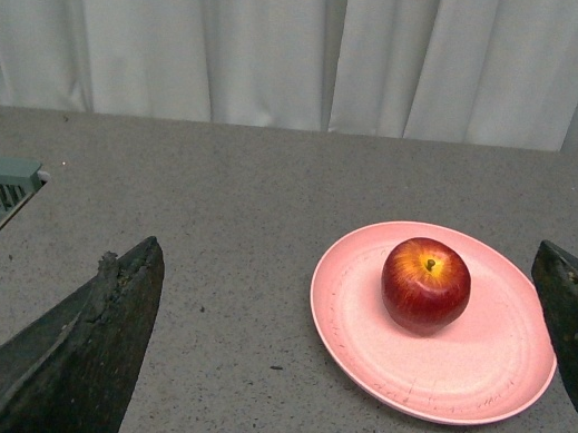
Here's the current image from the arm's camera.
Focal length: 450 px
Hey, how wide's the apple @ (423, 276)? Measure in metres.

0.077 metres.

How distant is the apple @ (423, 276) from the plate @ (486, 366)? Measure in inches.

3.9 inches.

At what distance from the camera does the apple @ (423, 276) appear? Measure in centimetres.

38.2 centimetres.

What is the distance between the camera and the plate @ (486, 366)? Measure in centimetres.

38.8 centimetres.

